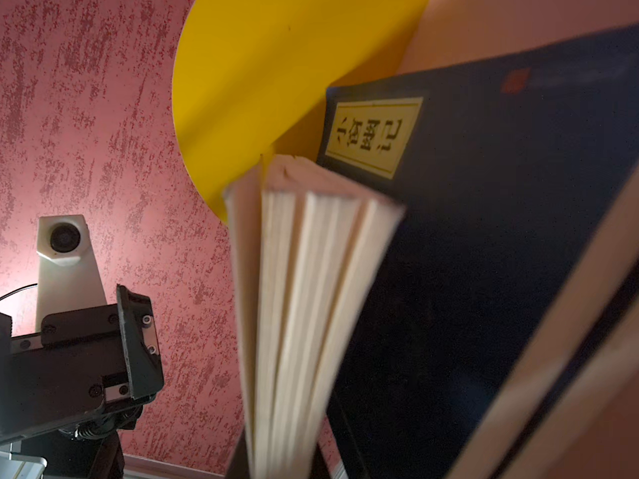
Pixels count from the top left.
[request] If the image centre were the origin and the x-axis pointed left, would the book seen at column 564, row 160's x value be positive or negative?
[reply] Negative
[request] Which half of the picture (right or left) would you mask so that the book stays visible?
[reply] Left
